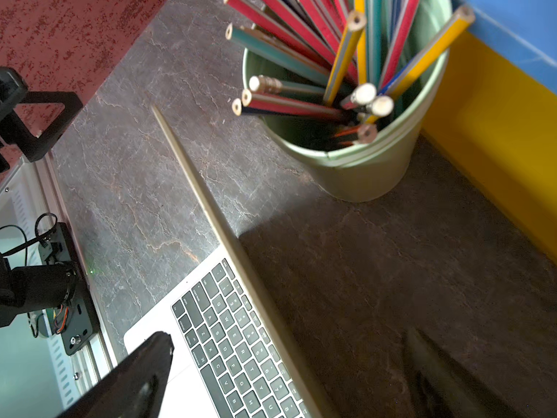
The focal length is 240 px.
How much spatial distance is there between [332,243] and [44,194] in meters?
0.56

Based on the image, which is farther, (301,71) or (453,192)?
(453,192)

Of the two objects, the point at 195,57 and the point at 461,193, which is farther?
the point at 195,57

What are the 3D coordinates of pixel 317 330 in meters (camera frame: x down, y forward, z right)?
(0.119, 0.259, 0.042)

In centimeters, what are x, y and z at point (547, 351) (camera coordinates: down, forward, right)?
(10.5, 19.1, 21.3)

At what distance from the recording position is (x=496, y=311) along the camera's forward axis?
205mm

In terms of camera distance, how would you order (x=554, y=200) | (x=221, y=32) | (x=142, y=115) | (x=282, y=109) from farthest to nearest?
1. (x=142, y=115)
2. (x=221, y=32)
3. (x=554, y=200)
4. (x=282, y=109)

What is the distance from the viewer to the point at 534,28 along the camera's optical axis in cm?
10.0

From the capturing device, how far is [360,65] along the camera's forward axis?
155 mm

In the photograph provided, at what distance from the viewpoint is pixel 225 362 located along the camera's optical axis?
0.29 meters

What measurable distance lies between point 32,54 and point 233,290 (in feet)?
1.69

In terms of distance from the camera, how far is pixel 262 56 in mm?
141

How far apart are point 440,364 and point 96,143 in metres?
0.54

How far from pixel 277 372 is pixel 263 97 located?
0.26 metres

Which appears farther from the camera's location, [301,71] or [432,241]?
[432,241]

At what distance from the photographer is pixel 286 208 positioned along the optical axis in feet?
0.95

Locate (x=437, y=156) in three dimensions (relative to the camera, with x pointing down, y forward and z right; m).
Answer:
(-0.048, 0.235, 0.156)

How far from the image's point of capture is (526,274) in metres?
0.20

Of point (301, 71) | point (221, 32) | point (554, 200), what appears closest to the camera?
point (301, 71)

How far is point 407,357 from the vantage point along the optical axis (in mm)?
91

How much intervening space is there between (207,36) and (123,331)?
42.7cm

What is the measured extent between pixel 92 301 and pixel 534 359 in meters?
0.54

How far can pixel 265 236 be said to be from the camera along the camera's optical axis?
0.965 ft
